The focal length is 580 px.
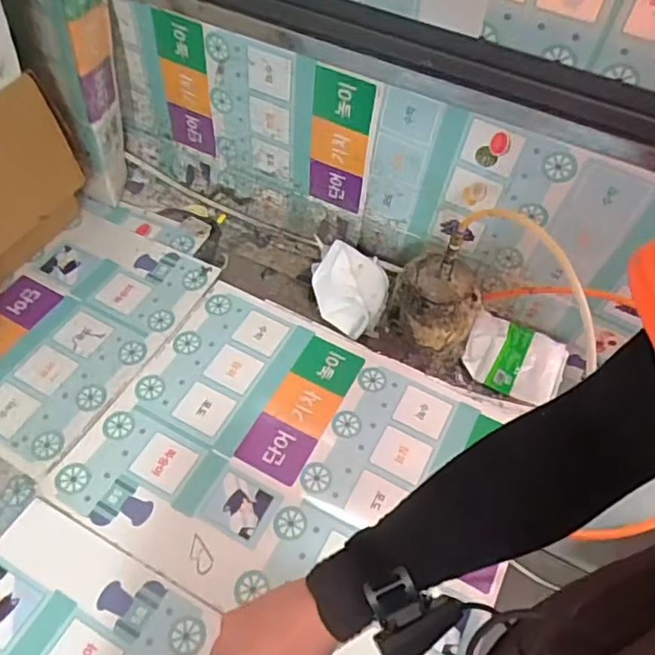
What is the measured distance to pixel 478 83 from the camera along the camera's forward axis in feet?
2.181

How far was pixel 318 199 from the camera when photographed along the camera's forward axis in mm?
912

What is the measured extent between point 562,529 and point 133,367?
591 millimetres

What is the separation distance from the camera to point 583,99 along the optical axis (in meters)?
0.633

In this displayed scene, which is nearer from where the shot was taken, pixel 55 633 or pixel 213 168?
pixel 55 633

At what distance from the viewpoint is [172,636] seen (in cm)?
61.8

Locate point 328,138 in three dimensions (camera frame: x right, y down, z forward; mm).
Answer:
(2, -268, 817)

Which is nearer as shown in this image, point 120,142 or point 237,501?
point 237,501

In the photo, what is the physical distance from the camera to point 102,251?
36.65 inches

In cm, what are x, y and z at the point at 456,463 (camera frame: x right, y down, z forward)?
(10.2, 10.7, 45.6)

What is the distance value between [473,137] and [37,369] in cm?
65.8

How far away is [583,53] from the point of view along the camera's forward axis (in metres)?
0.601

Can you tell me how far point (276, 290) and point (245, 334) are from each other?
9.9 centimetres

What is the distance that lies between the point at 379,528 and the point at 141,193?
30.73 inches

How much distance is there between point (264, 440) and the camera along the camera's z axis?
2.467 ft

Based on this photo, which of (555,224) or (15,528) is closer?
(15,528)

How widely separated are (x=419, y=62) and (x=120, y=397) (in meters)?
0.571

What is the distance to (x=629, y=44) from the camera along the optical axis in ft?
1.890

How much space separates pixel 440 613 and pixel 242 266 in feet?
2.040

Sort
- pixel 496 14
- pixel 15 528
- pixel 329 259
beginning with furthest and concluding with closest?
pixel 329 259
pixel 15 528
pixel 496 14

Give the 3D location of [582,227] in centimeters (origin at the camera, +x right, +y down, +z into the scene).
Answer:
(32.5, -12.7, 73.7)

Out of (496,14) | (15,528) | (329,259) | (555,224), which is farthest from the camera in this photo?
(329,259)

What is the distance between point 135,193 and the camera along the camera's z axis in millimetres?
1018
